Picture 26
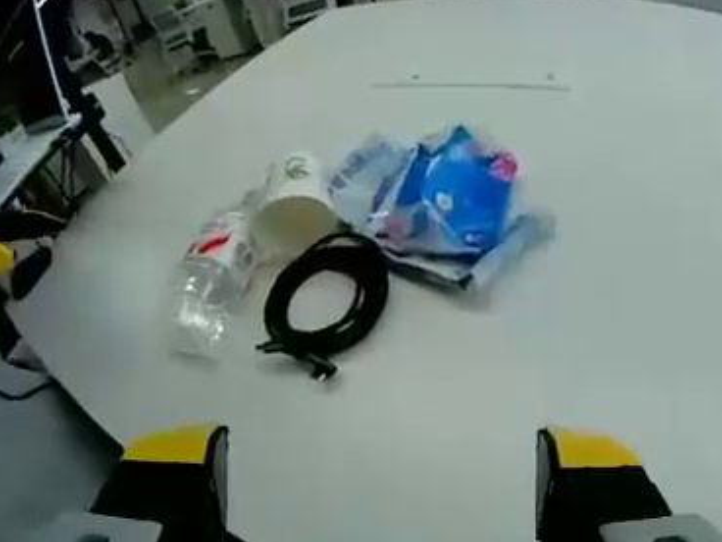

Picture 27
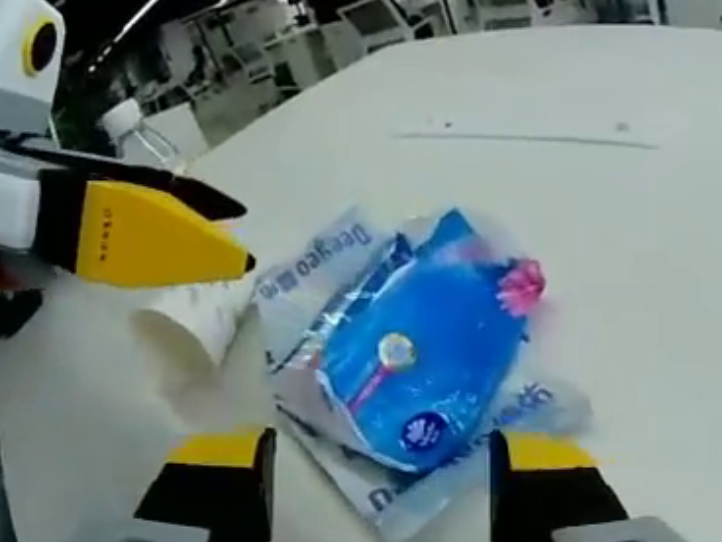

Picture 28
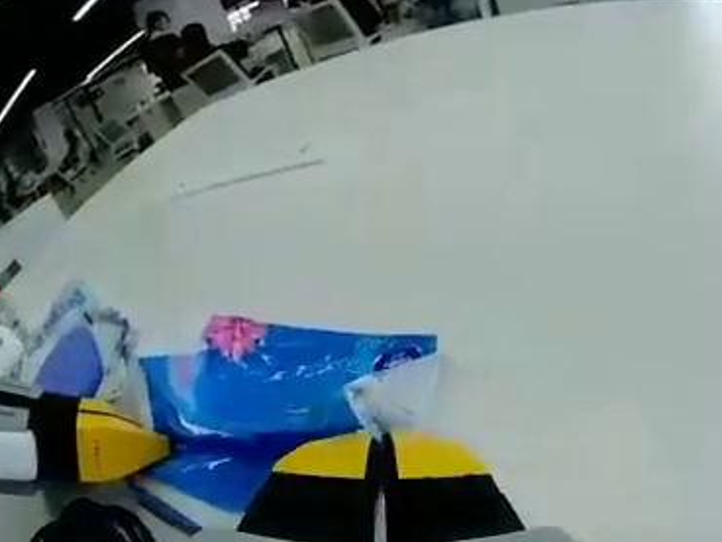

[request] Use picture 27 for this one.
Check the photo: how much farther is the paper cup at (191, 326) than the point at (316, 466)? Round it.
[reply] 4 cm
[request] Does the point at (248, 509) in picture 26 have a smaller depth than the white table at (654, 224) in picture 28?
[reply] No
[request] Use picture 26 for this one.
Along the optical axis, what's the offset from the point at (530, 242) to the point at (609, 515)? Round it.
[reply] -25 cm
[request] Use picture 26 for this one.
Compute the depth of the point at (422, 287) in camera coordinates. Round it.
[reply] 32 cm
